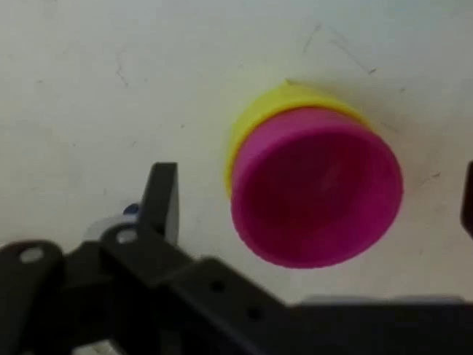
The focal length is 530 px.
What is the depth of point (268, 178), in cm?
21.1
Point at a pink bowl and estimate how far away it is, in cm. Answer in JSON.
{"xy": [319, 190], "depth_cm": 21.1}
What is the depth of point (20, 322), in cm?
8.9
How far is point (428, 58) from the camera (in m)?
0.22
